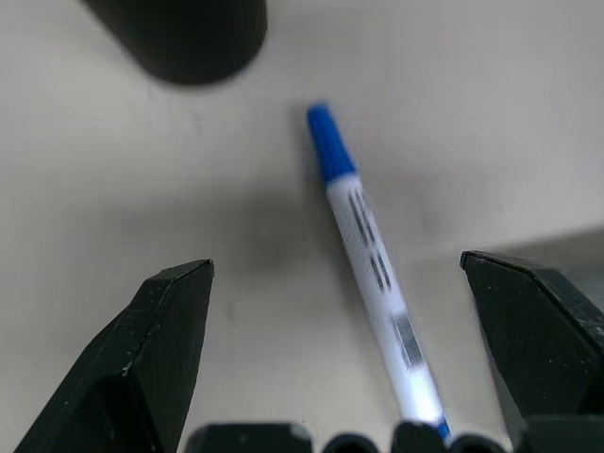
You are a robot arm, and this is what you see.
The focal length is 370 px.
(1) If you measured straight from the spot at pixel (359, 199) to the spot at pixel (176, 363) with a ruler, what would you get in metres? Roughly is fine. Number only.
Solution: 0.08
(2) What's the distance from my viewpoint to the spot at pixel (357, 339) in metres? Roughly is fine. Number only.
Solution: 0.13
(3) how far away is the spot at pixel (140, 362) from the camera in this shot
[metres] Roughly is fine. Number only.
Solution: 0.06
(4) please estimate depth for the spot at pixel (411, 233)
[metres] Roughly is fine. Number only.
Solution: 0.14
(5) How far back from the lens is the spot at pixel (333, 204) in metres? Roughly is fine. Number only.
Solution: 0.14
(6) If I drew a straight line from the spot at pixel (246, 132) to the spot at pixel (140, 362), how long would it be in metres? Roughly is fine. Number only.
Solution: 0.10
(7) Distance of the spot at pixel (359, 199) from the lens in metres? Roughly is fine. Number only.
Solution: 0.13
